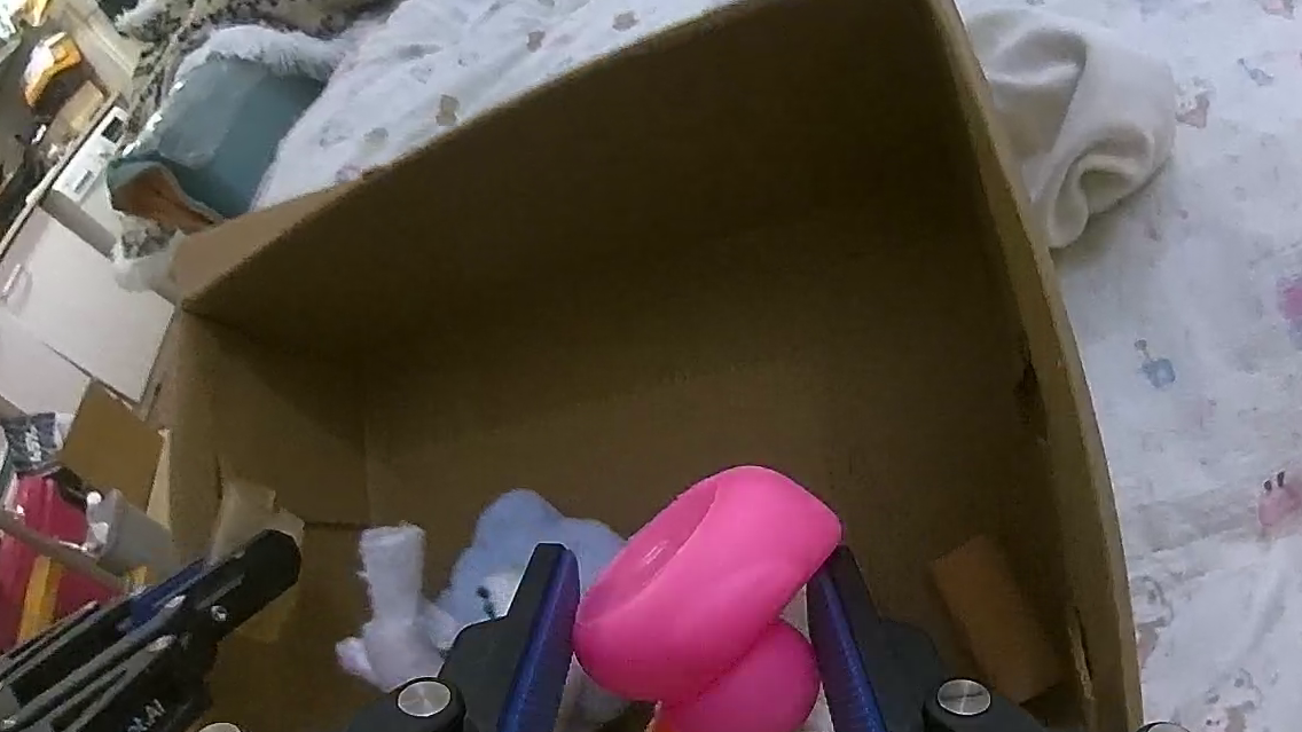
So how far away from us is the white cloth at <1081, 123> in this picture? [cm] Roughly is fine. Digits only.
20
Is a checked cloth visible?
No
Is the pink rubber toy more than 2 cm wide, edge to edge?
Yes
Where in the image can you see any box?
<657, 237>
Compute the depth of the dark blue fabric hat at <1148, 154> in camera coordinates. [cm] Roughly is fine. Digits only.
No dark blue fabric hat visible
